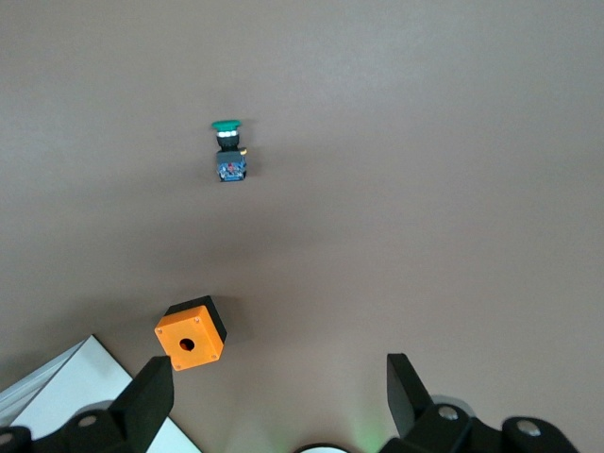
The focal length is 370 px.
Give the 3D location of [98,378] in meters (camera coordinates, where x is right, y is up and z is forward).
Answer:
(-0.315, -0.231, 0.555)

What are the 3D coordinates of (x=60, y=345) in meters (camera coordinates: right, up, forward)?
(-0.405, -0.197, 0.603)

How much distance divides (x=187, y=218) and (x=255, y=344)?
0.236 m

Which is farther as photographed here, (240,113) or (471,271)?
(471,271)

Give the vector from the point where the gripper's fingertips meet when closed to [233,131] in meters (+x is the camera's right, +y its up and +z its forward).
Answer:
(-0.080, 0.184, 0.308)

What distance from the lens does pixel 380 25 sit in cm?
45.4

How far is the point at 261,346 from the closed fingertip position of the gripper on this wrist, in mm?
465

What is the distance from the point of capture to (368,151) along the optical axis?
1.655 feet

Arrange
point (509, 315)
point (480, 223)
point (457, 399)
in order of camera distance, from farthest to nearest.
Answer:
1. point (457, 399)
2. point (509, 315)
3. point (480, 223)

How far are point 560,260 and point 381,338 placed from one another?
0.981ft

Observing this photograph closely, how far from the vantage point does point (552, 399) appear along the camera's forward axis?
639mm

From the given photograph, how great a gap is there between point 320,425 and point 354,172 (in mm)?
461

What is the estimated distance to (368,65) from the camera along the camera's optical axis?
47.0cm

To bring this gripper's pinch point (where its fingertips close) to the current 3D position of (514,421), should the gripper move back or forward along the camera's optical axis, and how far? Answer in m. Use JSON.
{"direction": "back", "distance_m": 0.067}

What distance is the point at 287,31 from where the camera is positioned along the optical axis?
457 millimetres

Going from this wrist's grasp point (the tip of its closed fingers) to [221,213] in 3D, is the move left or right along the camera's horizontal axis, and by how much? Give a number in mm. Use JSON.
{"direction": "left", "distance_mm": 110}

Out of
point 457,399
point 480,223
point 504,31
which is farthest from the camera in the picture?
point 457,399

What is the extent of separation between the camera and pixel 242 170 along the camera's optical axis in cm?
48.9

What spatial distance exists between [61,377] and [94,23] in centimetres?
47.3

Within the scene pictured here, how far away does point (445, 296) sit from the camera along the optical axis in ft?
1.886

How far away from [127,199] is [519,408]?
0.745m

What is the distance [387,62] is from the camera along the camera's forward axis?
0.468 m

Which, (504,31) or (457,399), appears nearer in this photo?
(504,31)

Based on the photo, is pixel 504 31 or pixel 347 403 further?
pixel 347 403

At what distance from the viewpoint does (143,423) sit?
0.123 meters

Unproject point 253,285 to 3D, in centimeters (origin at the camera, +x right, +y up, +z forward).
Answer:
(-7.9, -8.9, 56.9)

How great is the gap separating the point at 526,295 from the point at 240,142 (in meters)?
0.499
